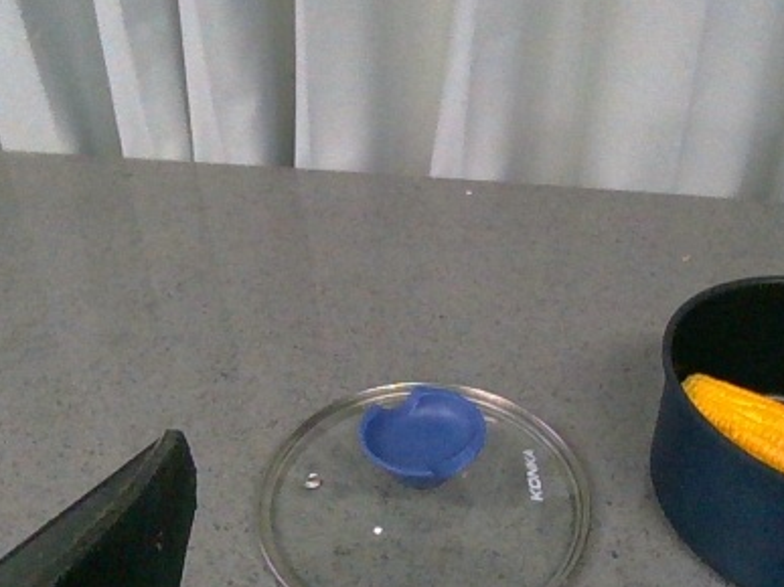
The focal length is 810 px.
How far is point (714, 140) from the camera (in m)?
0.709
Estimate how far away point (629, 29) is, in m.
0.661
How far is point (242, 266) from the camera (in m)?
0.627
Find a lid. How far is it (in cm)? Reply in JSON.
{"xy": [400, 555], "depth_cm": 38.7}
